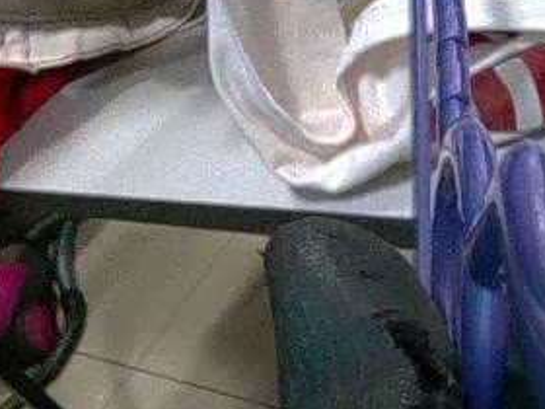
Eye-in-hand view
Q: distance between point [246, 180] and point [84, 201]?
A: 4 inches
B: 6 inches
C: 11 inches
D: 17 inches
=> A
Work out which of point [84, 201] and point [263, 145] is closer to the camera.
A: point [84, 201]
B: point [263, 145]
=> B
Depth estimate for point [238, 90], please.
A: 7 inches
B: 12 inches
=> B
